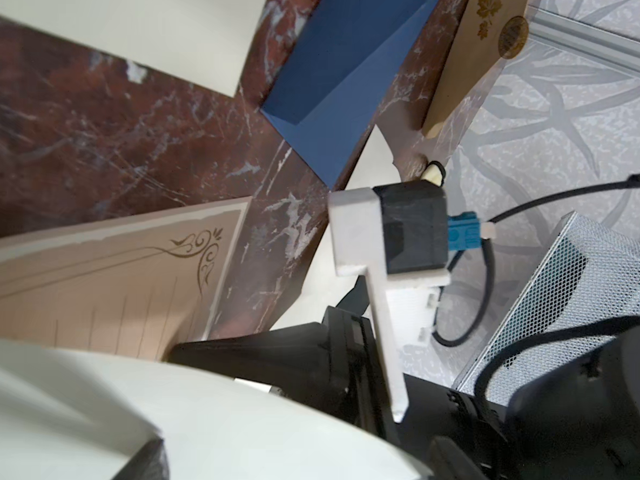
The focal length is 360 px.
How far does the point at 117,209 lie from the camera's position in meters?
0.109

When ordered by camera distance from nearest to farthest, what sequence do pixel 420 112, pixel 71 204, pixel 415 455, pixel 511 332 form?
pixel 71 204 → pixel 415 455 → pixel 420 112 → pixel 511 332

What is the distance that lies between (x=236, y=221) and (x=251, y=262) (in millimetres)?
41

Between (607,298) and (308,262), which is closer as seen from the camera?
(308,262)

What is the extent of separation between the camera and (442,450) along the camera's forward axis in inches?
3.47

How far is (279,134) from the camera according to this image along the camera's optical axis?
0.167m

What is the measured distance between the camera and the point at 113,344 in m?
0.139

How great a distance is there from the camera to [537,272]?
0.585 m

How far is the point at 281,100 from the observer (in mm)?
142

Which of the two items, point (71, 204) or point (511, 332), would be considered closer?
point (71, 204)

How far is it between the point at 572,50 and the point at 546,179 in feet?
0.714

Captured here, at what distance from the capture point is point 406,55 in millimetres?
250

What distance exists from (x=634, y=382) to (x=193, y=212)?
161 mm

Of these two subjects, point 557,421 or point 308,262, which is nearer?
point 557,421

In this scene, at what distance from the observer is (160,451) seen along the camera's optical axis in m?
0.087

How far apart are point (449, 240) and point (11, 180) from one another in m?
0.143

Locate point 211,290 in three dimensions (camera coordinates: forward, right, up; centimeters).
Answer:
(18.3, -5.7, -2.5)

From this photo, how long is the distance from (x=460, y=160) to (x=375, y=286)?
67.3 cm

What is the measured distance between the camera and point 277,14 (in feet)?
0.423

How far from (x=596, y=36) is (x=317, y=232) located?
0.691m

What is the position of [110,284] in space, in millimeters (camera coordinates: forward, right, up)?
(122, -73, -15)

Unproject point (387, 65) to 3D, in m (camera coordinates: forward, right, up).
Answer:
(0.228, 0.040, 0.099)

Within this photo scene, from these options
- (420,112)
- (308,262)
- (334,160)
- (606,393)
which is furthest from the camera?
(420,112)
